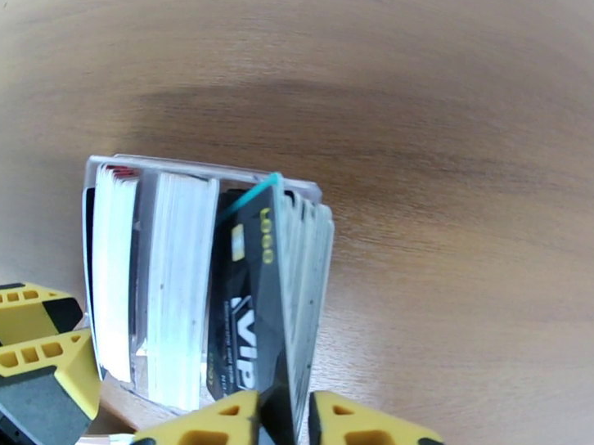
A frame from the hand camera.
1. The black VIP card at (x=247, y=320), left or right of the fingertips, and how much?
1.7 cm to the left
2. Robot self-check: advance 2.8 cm in gripper direction; still short of the black VIP card at (x=247, y=320)?
a) Yes b) No
b) No
3. Does pointing the jaws straight at the black VIP card at (x=247, y=320) require an upward or a downward shift in the gripper camera image?
a) up b) down
a) up
